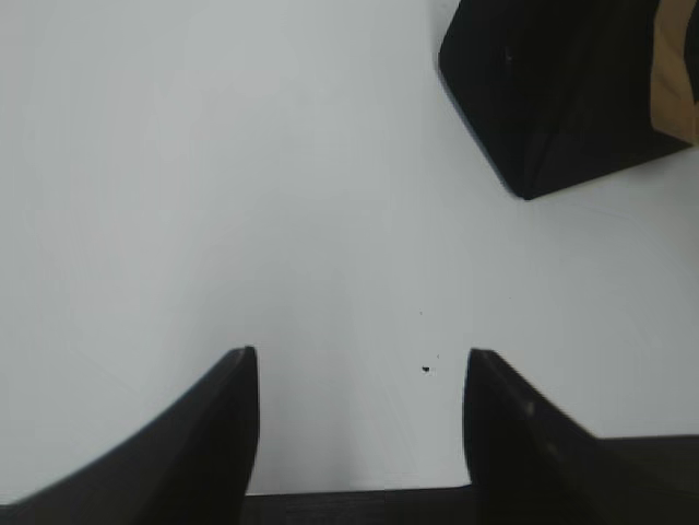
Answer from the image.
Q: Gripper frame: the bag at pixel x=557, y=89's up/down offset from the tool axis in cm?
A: 5.1 cm up.
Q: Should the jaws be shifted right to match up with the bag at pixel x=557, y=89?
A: Yes.
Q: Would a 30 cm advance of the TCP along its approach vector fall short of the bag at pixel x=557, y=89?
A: No.
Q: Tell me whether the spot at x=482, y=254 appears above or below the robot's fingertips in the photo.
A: Above.
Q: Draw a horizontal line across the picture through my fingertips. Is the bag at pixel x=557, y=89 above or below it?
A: Above.
